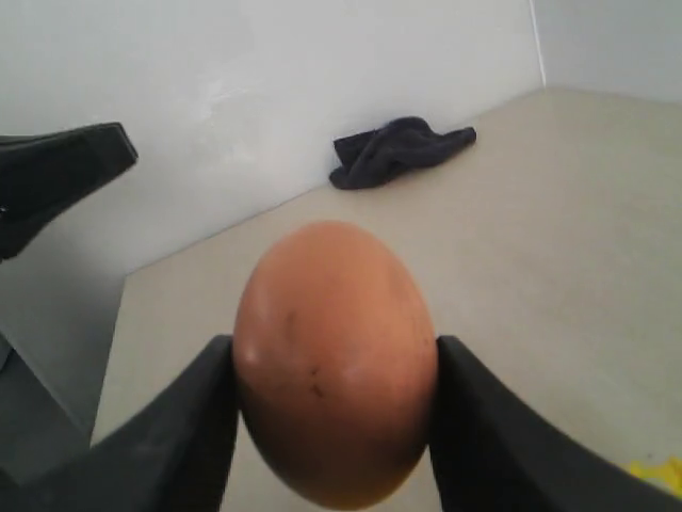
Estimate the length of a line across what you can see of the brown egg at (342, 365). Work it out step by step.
True span: about 3.9 cm
Edge pixels: (236, 365), (436, 365)
Span in pixels = 436 - 236 = 200 px
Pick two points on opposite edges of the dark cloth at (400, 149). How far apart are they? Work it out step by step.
True span: about 7.7 cm
Edge pixels: (391, 122), (408, 171)
Span in pixels = sqrt((408 - 391)^2 + (171 - 122)^2) = 52 px
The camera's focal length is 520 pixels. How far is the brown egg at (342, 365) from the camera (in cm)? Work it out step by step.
Distance = focal length * true span / span in pixels = 520 * 3.9 / 200 = 10.1 cm
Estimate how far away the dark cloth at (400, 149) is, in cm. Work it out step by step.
Distance = focal length * true span / span in pixels = 520 * 7.7 / 52 = 77.0 cm
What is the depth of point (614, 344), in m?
0.35
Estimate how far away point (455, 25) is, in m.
0.77
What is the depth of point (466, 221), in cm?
56.8
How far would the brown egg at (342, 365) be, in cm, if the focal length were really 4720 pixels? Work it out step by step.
Distance = focal length * true span / span in pixels = 4720 * 3.9 / 200 = 92.0 cm
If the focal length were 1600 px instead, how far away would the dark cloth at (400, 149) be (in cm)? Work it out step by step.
Distance = focal length * true span / span in pixels = 1600 * 7.7 / 52 = 236.9 cm
